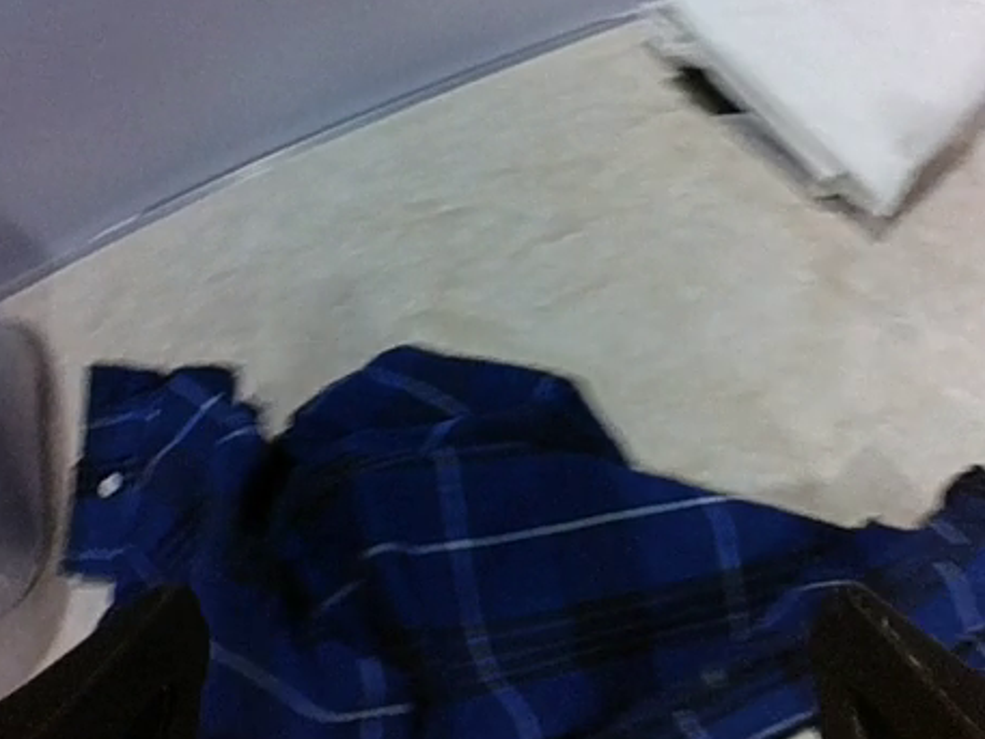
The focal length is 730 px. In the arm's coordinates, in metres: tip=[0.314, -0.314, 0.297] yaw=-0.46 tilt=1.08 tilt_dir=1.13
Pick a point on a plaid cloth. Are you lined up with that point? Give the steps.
Plaid cloth: pixel (451, 595)
Spot straight below the gripper: (526, 706)
Offset right in the image ≈ -0.032 m
Offset up in the image ≈ 0.049 m
Image right, in the arm's axes = (cos(yaw), sin(yaw)) = (cos(-0.46), sin(-0.46)) = (0.896, -0.444)
Image up, in the arm's axes = (-sin(yaw), cos(yaw)) = (0.444, 0.896)
Move = offset right × image right + offset up × image up = -0.032 × (0.896, -0.444) + 0.049 × (0.444, 0.896) = (-0.007, 0.058) m
Target = tip + move = (0.314, -0.314) + (-0.007, 0.058) = (0.307, -0.256) m
Distance to move = √((-0.007)² + 0.058²) = 0.058 m
Lined up (within 0.02 m)? 0.058 ≥ 0.02, so no
